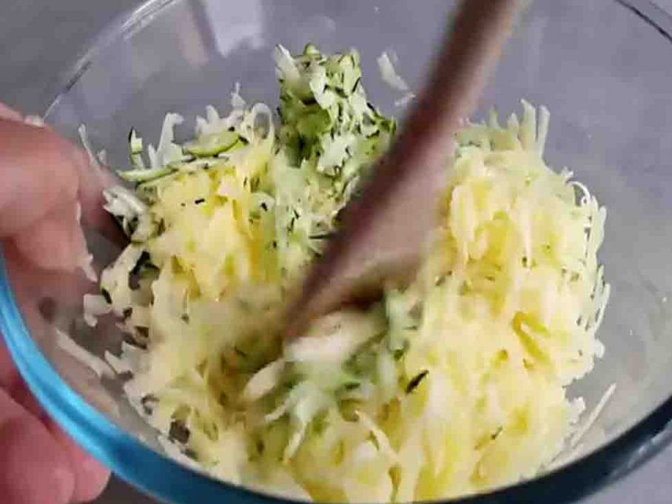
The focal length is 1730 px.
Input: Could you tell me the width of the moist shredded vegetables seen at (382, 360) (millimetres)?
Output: 140 millimetres
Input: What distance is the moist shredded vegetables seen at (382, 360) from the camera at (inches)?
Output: 18.9 inches
